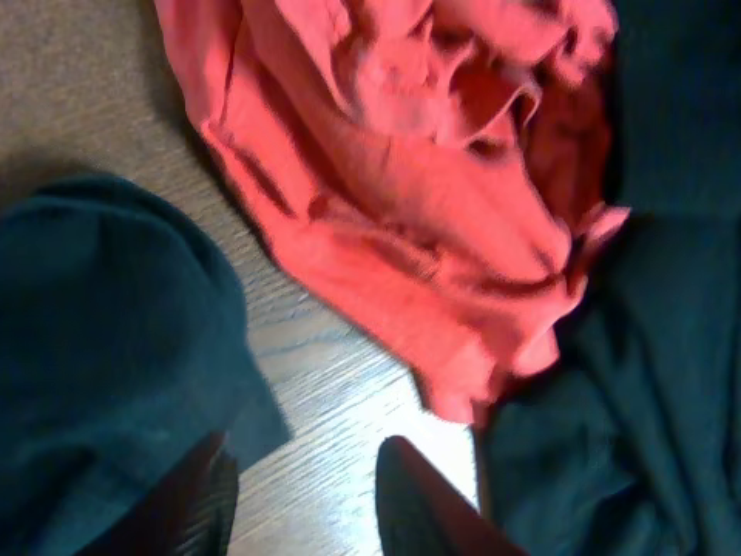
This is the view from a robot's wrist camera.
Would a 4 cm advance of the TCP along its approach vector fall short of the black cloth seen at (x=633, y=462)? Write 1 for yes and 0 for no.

1

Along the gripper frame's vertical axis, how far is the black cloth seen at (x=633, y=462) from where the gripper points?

7.1 cm down

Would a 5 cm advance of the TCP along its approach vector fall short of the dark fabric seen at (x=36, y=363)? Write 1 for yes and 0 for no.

0

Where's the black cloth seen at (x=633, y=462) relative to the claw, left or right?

right

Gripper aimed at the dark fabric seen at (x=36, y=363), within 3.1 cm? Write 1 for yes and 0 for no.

0

